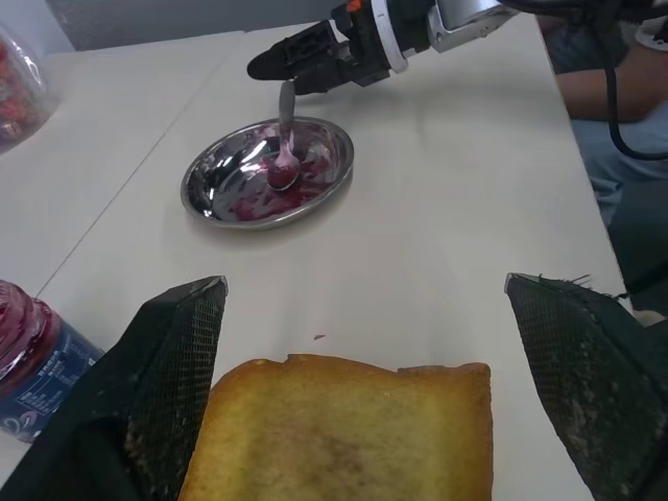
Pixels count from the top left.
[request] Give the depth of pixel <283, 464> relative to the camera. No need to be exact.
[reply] ~0.18 metres
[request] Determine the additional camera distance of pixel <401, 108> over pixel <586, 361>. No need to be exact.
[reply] ~0.32 metres
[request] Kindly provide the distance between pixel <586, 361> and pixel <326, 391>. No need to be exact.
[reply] ~0.14 metres
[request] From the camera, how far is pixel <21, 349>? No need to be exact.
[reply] ~0.18 metres
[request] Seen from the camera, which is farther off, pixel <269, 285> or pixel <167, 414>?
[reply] Pixel <269, 285>
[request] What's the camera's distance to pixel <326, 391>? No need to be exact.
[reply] ~0.20 metres
